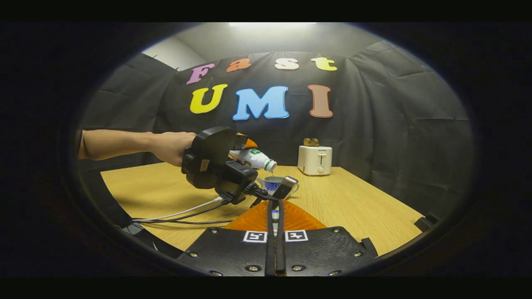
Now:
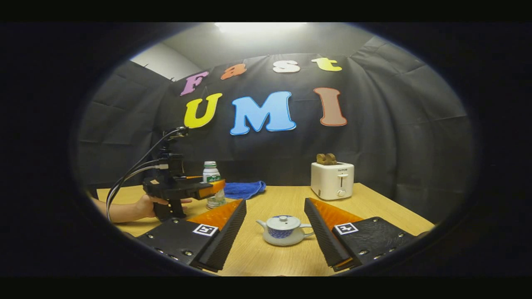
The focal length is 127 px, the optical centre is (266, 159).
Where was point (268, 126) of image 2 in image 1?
[266, 114]
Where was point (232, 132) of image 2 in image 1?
[234, 117]
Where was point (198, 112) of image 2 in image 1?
[203, 99]
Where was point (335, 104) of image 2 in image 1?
[325, 99]
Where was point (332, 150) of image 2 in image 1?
[318, 136]
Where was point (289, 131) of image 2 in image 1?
[283, 119]
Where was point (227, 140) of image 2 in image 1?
[229, 124]
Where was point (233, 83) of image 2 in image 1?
[237, 75]
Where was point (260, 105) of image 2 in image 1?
[260, 96]
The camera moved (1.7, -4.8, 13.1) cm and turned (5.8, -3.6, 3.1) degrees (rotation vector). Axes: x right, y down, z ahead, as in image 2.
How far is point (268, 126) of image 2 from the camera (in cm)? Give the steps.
In image 1: (266, 114)
Lens distortion: too large to triangulate
Estimated depth ≈ 63.8 cm
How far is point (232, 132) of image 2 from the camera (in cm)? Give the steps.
In image 1: (234, 117)
Lens distortion: too large to triangulate
Estimated depth ≈ 67.1 cm
